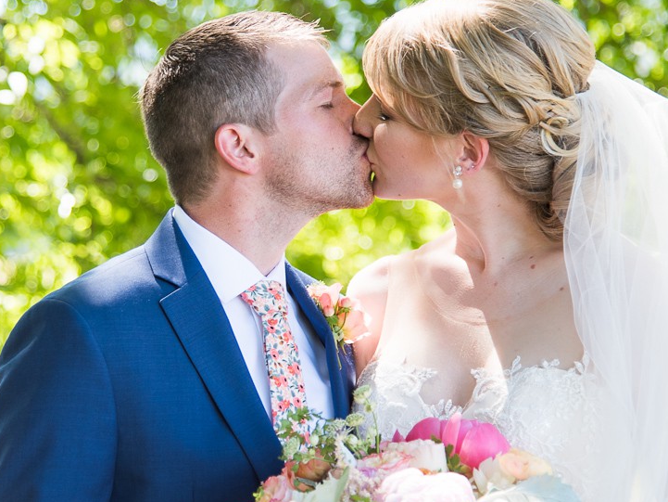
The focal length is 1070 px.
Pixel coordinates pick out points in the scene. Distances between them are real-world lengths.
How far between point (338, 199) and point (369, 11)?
225cm

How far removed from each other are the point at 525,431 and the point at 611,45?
2.89 meters

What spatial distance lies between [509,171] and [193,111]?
0.83m

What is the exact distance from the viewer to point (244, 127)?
264 cm

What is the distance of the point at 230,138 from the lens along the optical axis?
2625mm

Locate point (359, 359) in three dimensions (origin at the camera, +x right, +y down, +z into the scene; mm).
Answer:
(69, 308, 3049)

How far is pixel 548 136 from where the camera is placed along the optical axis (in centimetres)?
277

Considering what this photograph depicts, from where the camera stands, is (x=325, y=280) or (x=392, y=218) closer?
(x=325, y=280)

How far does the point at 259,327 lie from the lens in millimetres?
2520

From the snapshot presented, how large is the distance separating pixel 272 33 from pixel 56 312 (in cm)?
98

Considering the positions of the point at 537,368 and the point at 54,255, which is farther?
the point at 54,255

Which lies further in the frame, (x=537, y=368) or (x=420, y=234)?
(x=420, y=234)

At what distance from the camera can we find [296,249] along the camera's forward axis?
521cm

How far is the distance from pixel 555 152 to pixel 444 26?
0.42 metres

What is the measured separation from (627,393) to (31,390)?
130 cm

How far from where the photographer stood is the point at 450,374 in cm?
278

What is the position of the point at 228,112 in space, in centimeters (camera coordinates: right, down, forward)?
(-26, -34, 266)

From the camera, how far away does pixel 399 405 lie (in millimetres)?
2698

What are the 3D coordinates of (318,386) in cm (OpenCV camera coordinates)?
(-4, 33, 263)

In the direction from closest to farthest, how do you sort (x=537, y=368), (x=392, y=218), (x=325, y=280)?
(x=537, y=368) → (x=325, y=280) → (x=392, y=218)

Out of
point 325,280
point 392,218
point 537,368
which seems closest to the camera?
point 537,368

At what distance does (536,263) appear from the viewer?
2847 mm

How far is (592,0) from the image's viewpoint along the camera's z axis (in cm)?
504
